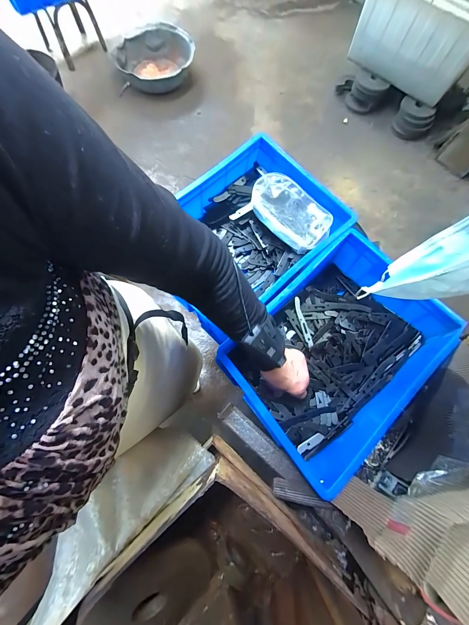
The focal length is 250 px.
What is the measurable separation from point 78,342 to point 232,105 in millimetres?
2096

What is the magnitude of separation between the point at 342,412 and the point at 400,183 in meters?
1.593

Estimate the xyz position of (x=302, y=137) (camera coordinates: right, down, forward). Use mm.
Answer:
(458, -1185, 1696)

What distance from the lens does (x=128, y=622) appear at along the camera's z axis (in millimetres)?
366

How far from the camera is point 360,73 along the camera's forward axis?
161.5cm

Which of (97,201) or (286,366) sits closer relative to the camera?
(97,201)

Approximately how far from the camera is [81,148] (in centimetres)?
13.8

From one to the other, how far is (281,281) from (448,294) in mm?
272

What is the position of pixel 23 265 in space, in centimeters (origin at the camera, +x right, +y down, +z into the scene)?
(-11.1, -2.5, 13.2)

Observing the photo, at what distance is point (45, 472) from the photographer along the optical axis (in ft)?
0.530

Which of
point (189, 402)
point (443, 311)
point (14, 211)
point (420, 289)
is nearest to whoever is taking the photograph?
point (14, 211)

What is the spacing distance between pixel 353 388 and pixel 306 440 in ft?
0.471

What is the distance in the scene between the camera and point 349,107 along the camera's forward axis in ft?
5.739

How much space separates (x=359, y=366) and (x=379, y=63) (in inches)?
77.27

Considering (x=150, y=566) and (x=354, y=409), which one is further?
(x=354, y=409)

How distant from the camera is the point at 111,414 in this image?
7.74 inches

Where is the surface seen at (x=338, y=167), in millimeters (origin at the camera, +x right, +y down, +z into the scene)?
(659, -920, 1599)

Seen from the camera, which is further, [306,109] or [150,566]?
[306,109]

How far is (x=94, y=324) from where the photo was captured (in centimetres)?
19.6

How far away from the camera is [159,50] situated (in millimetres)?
1670

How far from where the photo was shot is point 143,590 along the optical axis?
36.5 cm

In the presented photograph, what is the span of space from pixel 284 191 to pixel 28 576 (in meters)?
0.998

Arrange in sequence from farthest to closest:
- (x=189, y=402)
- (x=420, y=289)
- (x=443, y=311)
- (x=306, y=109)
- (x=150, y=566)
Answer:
1. (x=306, y=109)
2. (x=189, y=402)
3. (x=443, y=311)
4. (x=150, y=566)
5. (x=420, y=289)
